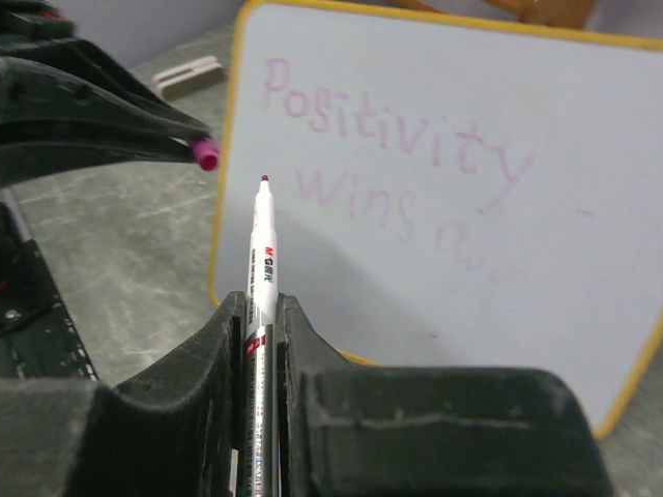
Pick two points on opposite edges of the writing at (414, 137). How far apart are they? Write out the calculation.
Actual span: about 20.5 cm
Edge pixels: (266, 65), (515, 186)
Span in the image = sqrt((515 - 266)^2 + (186 - 65)^2) = 277 px
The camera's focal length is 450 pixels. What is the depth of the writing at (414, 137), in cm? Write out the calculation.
Depth = focal length * actual span / span in the image = 450 * 20.5 / 277 = 33.3 cm
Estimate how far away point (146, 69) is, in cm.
74.0
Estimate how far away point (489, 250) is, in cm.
32.7
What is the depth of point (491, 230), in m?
0.322
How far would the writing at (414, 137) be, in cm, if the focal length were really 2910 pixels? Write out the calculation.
Depth = focal length * actual span / span in the image = 2910 * 20.5 / 277 = 215.4 cm
